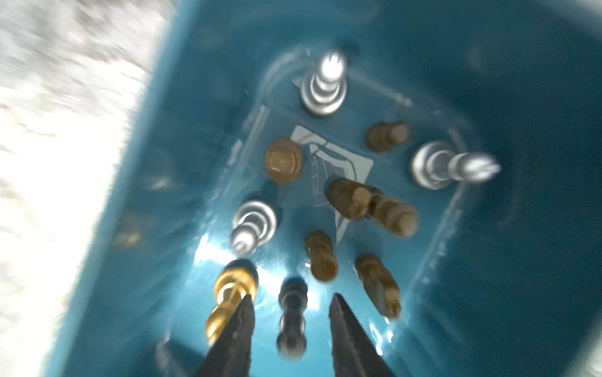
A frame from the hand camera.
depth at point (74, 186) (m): 0.13
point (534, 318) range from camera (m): 0.09
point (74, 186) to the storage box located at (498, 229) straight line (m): 0.24
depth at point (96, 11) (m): 0.12
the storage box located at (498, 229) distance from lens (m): 0.12
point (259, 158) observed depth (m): 0.13
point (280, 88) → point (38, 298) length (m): 0.19
